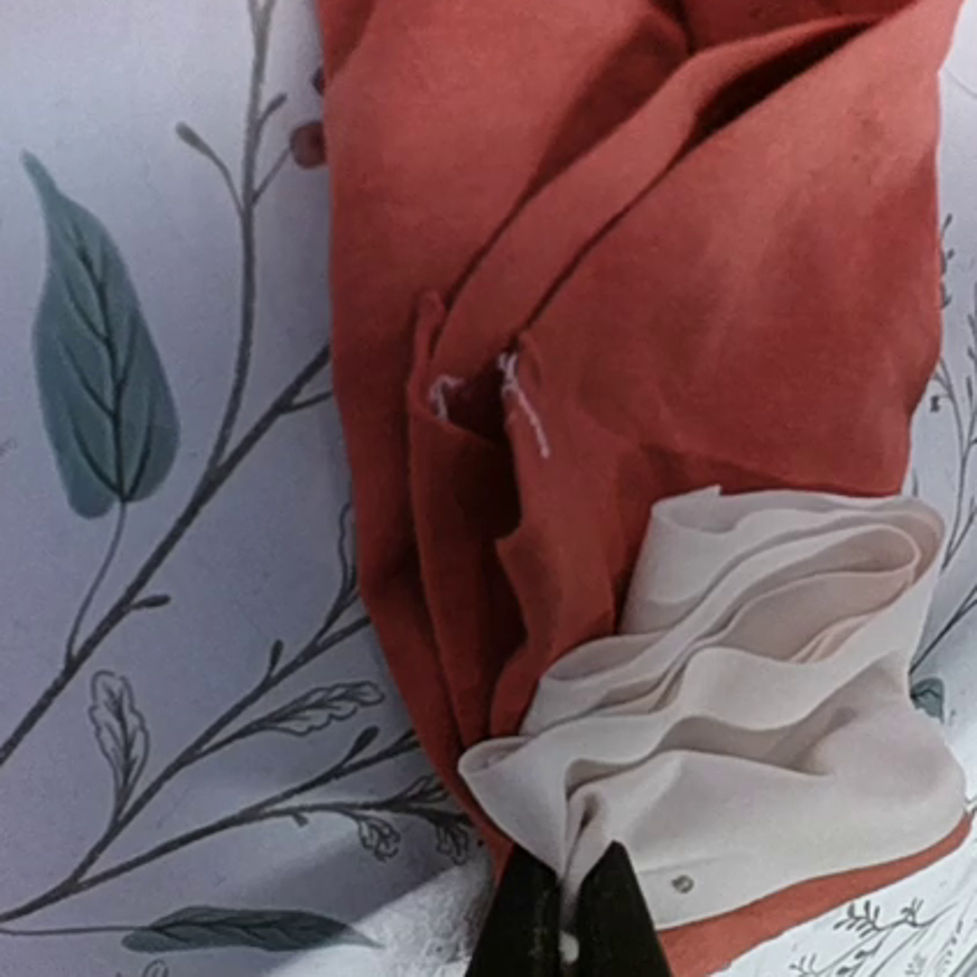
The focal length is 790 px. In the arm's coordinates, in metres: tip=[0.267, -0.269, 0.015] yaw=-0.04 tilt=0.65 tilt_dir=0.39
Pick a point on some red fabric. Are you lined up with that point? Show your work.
Red fabric: at (633, 156)
Going straight down, the gripper lands at: (517, 827)
Offset right in the picture ~ 0.006 m
Offset up in the picture ~ 0.086 m
Picture right, in the arm's axes = (cos(yaw), sin(yaw)) = (cos(-0.04), sin(-0.04)) = (0.999, -0.040)
Picture up, in the arm's axes = (-sin(yaw), cos(yaw)) = (0.040, 0.999)
Move = offset right * picture right + offset up * picture up = 0.006 * (0.999, -0.040) + 0.086 * (0.040, 0.999) = (0.009, 0.086) m
Target = tip + move = (0.267, -0.269) + (0.009, 0.086) = (0.276, -0.183) m
Distance to move = sqrt(0.009**2 + 0.086**2) = 0.086 m
Lined up (within 0.02 m)? 0.086 >= 0.02, so no
